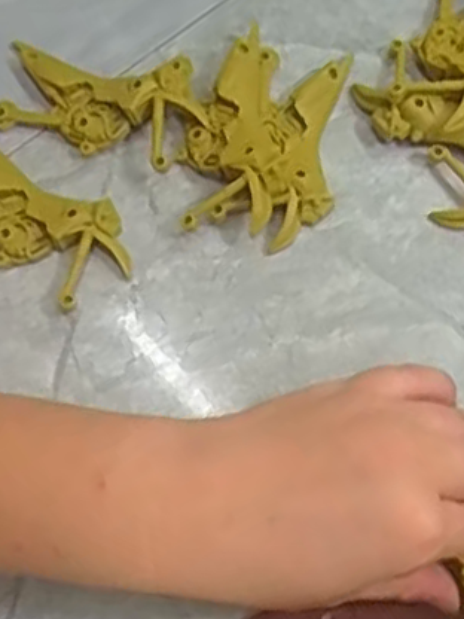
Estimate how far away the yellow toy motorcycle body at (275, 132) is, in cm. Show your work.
Edges: (254, 27), (229, 217)
Actual size ≈ 8.7 cm
Size in pixels = √((254 - 229)² + (217 - 27)²) = 192 px
Focal length ≈ 870 px
Distance from the camera = focal length · actual size / size in pixels = 870 · 8.7 / 192 = 39.4 cm
